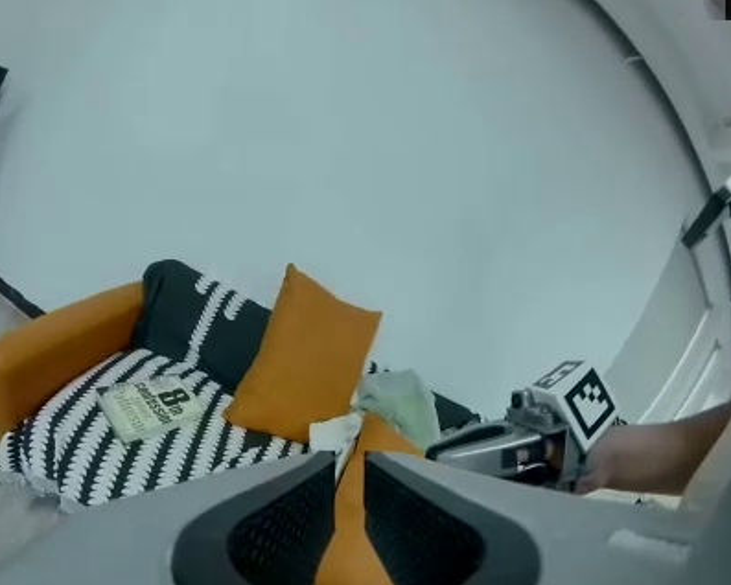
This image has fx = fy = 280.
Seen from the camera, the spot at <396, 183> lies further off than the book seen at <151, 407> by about 14.5 inches.
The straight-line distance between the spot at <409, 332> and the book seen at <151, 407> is 34.5 inches.
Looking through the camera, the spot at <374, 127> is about 34.7 inches away.
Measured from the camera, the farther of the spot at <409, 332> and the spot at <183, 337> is the spot at <409, 332>.
